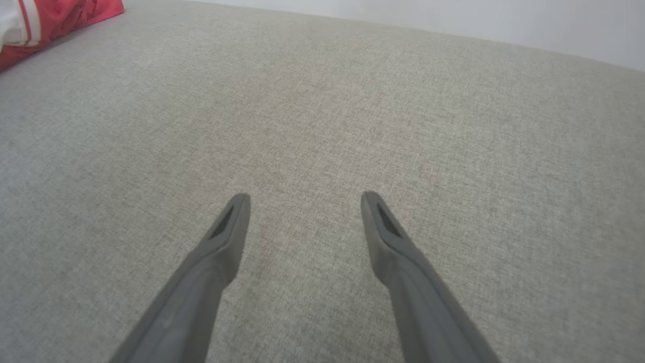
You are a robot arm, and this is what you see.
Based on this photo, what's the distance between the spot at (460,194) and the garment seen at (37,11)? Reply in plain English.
Somewhere around 0.442 m.
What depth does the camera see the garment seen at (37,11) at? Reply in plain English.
0.277 m.
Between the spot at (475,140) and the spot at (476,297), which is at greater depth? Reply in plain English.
the spot at (475,140)
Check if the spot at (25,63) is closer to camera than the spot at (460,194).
no
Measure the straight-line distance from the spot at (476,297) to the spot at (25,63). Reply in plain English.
That's roughly 0.448 m.
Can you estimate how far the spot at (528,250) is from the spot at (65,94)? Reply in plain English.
Just about 0.336 m.
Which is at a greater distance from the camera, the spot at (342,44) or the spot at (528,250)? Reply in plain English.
I think the spot at (342,44).
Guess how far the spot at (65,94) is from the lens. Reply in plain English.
Roughly 0.220 m from the viewpoint.
